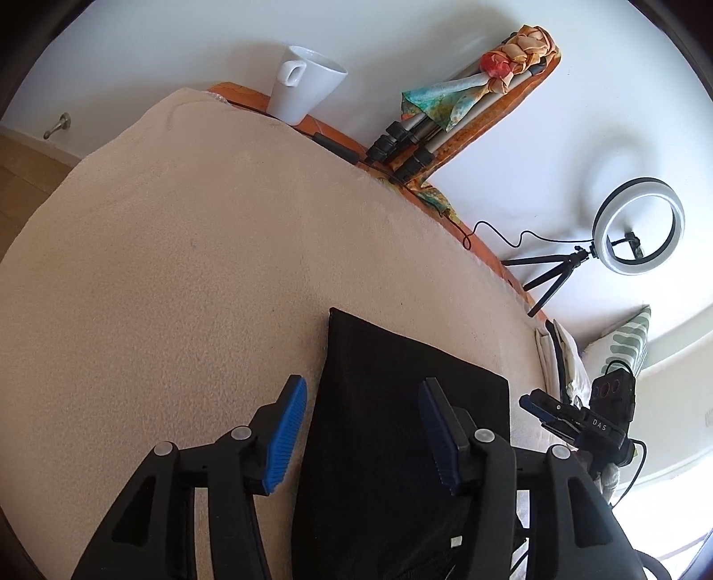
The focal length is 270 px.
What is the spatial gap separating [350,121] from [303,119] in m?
0.07

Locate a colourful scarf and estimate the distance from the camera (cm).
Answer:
[446, 112], 25.4 cm

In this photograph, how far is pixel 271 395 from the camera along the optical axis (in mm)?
145

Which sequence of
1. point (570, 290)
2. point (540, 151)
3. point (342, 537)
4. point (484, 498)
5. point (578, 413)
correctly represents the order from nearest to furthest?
point (484, 498) → point (342, 537) → point (578, 413) → point (540, 151) → point (570, 290)

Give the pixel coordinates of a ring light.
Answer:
(637, 232)

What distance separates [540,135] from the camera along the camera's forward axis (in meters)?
0.29

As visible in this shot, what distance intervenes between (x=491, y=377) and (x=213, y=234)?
0.962 ft

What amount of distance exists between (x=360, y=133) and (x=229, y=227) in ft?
0.93

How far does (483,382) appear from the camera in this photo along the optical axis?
0.26 meters

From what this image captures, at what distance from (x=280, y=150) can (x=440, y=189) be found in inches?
11.12

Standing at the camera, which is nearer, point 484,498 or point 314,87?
point 484,498

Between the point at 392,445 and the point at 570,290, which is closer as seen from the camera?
the point at 392,445

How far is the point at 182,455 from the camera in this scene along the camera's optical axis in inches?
2.56

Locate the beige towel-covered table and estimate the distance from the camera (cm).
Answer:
[178,268], 13.8 cm

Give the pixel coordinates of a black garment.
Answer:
[379,402]

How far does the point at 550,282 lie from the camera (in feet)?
1.86

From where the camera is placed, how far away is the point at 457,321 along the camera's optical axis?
29.8 cm

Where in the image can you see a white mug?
(303,89)

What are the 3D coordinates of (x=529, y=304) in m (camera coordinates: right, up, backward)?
(0.376, 0.006, -0.523)

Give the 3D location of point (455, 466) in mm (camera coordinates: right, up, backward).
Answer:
(27, -45, -64)

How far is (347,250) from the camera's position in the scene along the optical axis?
0.766 ft

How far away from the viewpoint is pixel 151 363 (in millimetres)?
110
